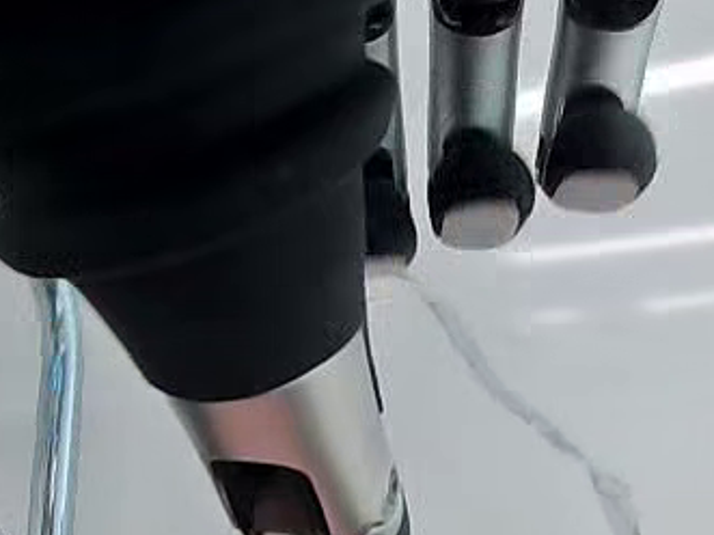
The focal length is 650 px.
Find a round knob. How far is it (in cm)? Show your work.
Pixel: (482, 193)
Edge pixels: (430, 189), (533, 189)
Size in pixels = 533 − 430 = 103 px
Physical size ≈ 2.0 cm
Depth = focal length × physical size ÷ size in pixels = 650 × 2.0 ÷ 103 = 12.6 cm
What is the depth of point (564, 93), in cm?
12.6
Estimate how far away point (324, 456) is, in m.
0.07
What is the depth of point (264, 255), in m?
0.05
